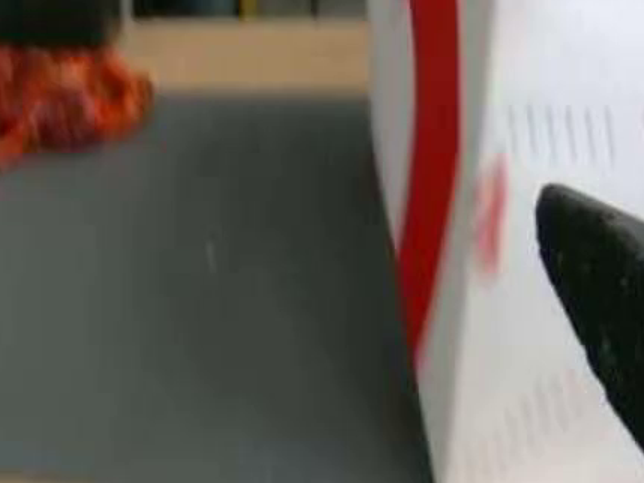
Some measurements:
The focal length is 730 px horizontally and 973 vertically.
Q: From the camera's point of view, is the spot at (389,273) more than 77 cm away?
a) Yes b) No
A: b)
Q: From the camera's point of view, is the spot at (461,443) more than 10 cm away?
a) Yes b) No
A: a)
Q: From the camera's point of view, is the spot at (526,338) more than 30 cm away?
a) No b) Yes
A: a)
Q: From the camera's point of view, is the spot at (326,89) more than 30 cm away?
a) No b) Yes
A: b)
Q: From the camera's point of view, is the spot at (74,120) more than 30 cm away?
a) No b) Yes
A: b)
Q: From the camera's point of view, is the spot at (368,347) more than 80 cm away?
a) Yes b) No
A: b)
